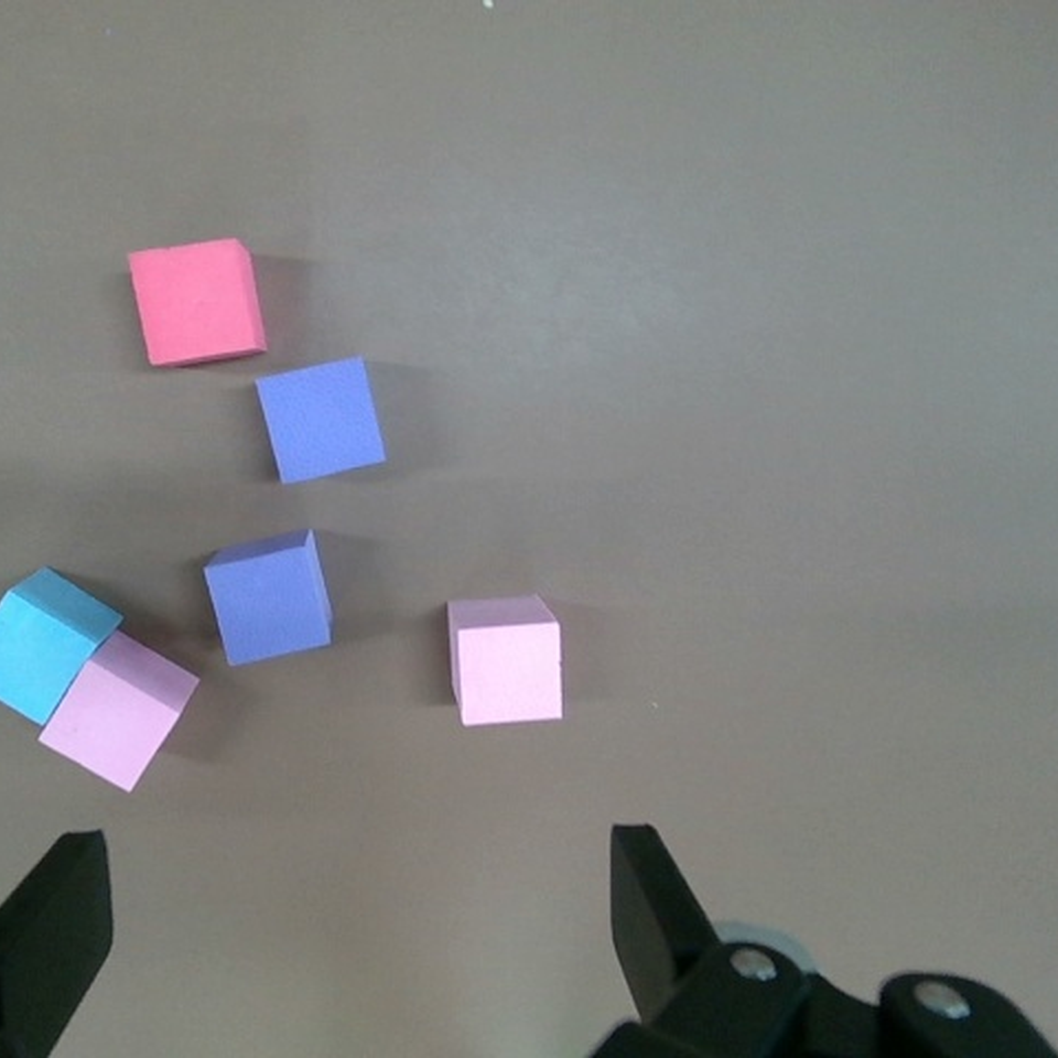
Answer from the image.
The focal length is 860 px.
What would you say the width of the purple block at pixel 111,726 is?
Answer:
6.2 centimeters
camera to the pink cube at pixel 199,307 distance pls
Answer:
46.3 centimeters
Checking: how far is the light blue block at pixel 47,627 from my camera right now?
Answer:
49.1 centimeters
